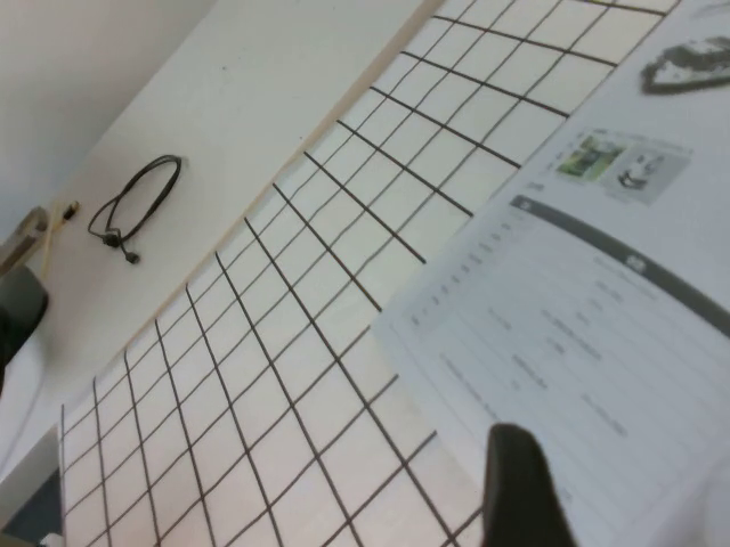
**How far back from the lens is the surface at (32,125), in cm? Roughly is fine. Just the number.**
108

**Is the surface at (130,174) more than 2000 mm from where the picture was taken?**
no

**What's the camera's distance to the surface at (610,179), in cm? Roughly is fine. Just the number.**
35

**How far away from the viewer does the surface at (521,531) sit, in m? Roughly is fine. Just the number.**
0.08

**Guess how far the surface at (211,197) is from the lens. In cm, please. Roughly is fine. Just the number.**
71

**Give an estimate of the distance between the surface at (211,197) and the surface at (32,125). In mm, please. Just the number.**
543

